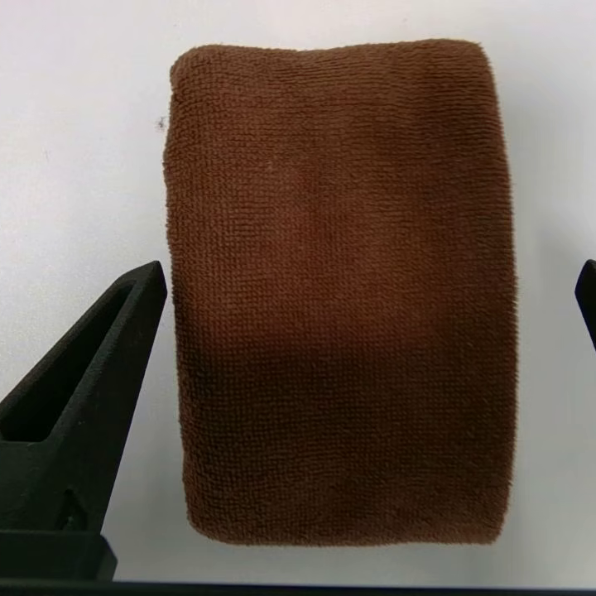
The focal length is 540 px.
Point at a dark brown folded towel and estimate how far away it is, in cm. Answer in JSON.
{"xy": [338, 208], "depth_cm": 12.5}
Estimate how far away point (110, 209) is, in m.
0.172
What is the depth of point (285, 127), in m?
0.126
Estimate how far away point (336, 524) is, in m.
0.131
